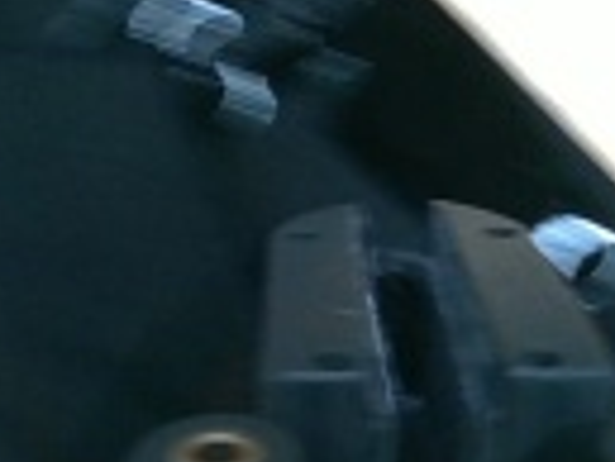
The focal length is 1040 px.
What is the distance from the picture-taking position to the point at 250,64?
14.7 centimetres

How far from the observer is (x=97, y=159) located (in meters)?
0.142

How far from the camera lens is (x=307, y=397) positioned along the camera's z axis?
0.078 metres

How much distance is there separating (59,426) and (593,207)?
2.89 inches

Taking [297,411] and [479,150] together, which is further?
[479,150]

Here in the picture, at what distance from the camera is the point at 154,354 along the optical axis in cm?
13.1

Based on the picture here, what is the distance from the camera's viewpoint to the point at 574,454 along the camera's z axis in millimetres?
78

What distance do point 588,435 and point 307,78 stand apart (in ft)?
0.261

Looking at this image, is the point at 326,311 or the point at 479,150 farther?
the point at 479,150

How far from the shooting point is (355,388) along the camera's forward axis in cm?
7.8

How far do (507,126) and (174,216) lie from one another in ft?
0.154

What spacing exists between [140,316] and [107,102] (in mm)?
33

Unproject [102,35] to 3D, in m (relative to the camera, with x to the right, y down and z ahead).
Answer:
(-0.029, -0.028, 0.152)

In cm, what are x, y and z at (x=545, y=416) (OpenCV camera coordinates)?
(1.8, 1.4, 7.8)

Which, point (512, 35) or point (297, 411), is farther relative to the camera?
point (512, 35)

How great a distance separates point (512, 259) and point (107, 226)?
0.060 m

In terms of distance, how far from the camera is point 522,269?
0.096 m

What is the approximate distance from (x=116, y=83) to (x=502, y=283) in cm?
7.5

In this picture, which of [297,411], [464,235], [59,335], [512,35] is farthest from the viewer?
[512,35]

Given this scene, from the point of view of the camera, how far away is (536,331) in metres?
0.084

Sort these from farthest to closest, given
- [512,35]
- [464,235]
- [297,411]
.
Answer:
[512,35]
[464,235]
[297,411]

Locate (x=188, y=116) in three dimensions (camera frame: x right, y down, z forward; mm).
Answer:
(-16, -16, 145)

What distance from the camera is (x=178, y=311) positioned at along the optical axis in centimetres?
13.3
